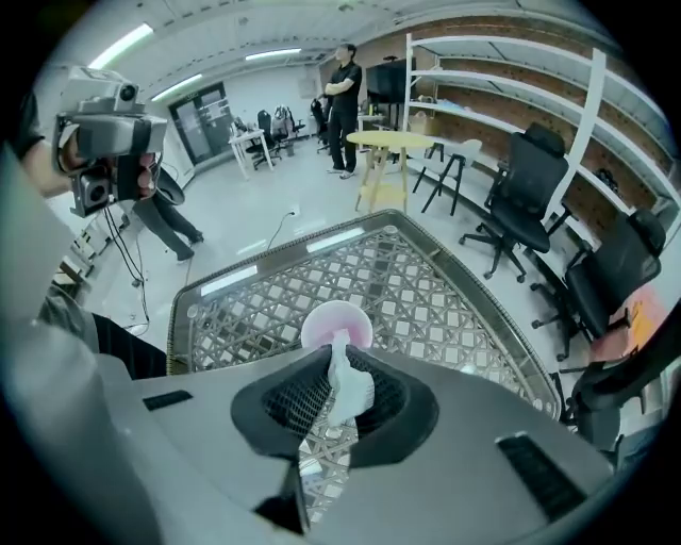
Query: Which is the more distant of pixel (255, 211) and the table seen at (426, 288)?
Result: Pixel (255, 211)
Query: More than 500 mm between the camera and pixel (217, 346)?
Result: No
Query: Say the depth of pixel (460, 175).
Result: 1105 mm
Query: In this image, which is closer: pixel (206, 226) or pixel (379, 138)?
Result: Pixel (379, 138)
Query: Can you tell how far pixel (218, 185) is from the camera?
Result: 2724 mm
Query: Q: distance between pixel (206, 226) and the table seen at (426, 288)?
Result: 2566 mm
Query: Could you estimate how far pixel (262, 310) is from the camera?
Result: 283 mm
